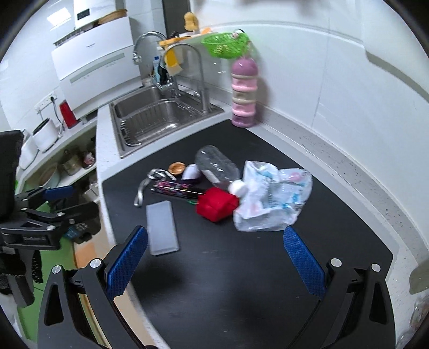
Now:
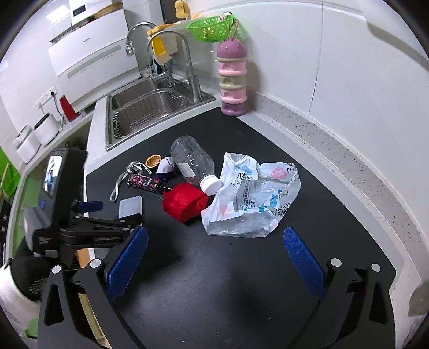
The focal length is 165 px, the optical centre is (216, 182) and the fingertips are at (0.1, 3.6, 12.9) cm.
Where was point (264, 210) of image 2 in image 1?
[286, 207]
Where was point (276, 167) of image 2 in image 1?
[292, 172]
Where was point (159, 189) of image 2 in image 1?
[188, 194]
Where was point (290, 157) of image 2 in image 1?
[298, 165]
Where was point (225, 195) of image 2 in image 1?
[255, 196]
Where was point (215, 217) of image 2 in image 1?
[249, 215]
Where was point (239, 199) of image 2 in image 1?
[263, 199]
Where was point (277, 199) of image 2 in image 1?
[298, 196]
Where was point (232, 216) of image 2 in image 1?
[262, 213]
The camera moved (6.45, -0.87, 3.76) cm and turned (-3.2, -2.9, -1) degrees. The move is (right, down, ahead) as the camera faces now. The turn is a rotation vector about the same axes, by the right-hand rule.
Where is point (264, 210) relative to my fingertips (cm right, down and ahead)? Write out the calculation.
Match in image 1: (286, 207)
Lens distortion: too large to triangulate
Depth ≈ 21.4 cm
Right of the camera ≈ 6.5 cm
Down from the camera ≈ 3.9 cm
Offset = (right, down, depth) − fingertips = (6.5, 3.9, 21.4) − (0.1, 3.6, 12.9) = (6.4, 0.3, 8.5) cm
If I closed now, would that point be between the fingertips? no
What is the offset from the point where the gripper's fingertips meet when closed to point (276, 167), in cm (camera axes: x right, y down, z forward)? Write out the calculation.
Match in image 1: (292, 172)
Lens distortion: too large to triangulate
Depth ≈ 22.5 cm
Right of the camera ≈ 8.6 cm
Down from the camera ≈ -2.2 cm
Offset = (right, down, depth) − fingertips = (8.6, -2.2, 22.5) − (0.1, 3.6, 12.9) = (8.5, -5.8, 9.6) cm
If I closed now, would that point be between the fingertips? no
